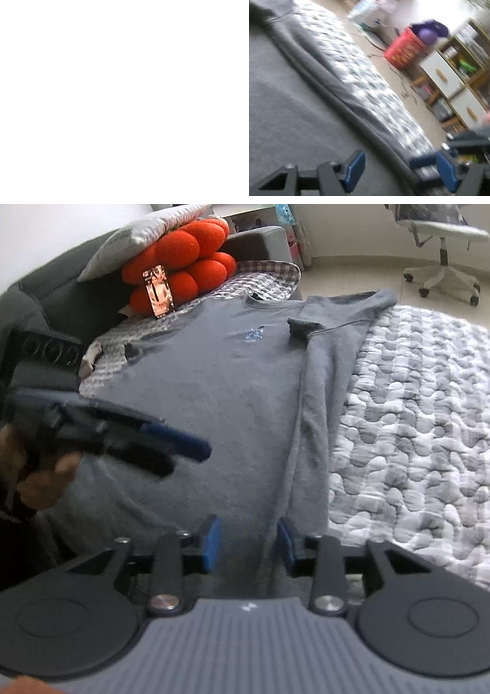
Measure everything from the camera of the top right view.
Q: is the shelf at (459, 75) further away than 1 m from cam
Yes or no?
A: Yes.
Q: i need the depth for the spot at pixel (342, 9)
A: 2.13 m.
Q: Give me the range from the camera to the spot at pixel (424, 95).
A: 1.80 m.
